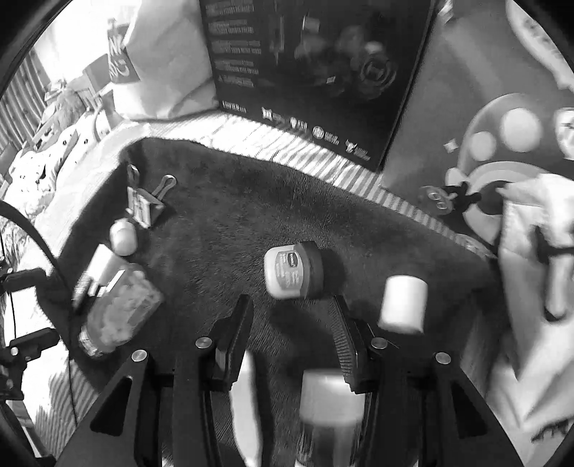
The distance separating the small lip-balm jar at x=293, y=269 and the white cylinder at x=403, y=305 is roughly 7.0 cm.
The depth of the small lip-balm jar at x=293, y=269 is 13.0 cm.
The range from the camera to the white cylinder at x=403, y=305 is 11.5 cm.
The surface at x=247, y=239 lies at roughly 16.1 cm from the camera.
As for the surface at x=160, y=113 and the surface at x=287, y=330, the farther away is the surface at x=160, y=113.
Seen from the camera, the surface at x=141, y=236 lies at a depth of 16.3 cm.
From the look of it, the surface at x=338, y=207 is 14.2 cm from the camera.
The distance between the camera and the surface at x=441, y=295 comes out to 12.2 cm.
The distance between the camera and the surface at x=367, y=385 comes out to 6.2 cm.
